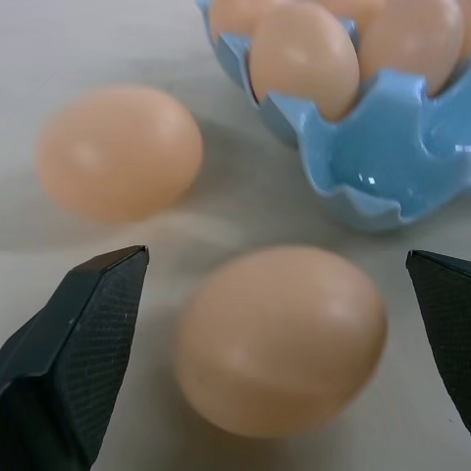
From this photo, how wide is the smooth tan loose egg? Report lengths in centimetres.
4.8
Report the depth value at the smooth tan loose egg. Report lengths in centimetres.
7.9
